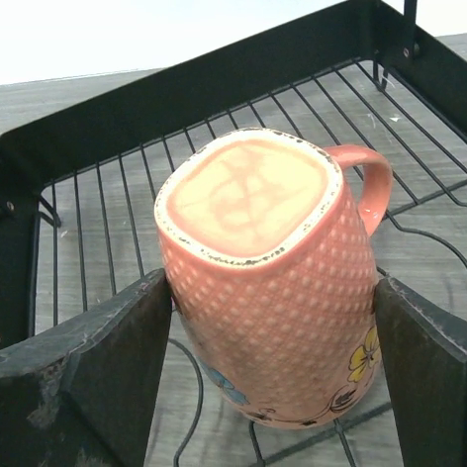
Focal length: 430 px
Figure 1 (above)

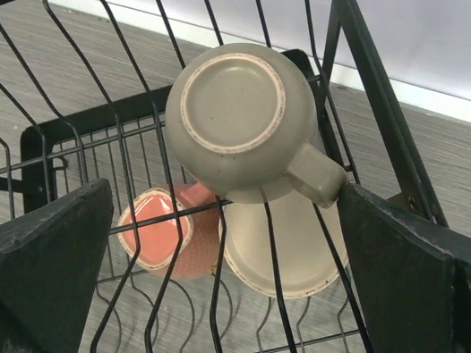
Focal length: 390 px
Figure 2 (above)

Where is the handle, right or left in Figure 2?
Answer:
right
